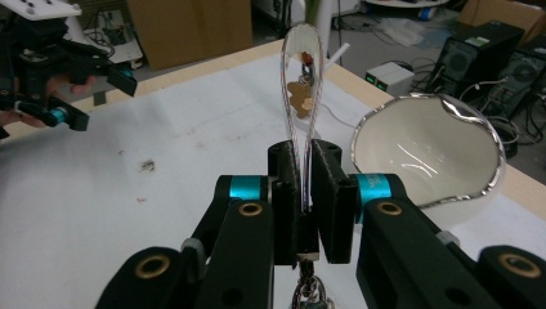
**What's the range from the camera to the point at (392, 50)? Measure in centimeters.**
Measured from the camera, the point at (392, 50) is 201.8 centimeters away.

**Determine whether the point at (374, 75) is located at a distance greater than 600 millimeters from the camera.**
yes

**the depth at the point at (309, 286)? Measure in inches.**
In this image, the depth of the point at (309, 286) is roughly 3.2 inches.

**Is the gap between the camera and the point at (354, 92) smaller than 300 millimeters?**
no

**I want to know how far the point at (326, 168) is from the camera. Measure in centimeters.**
The distance between the lens and the point at (326, 168) is 8.3 centimeters.

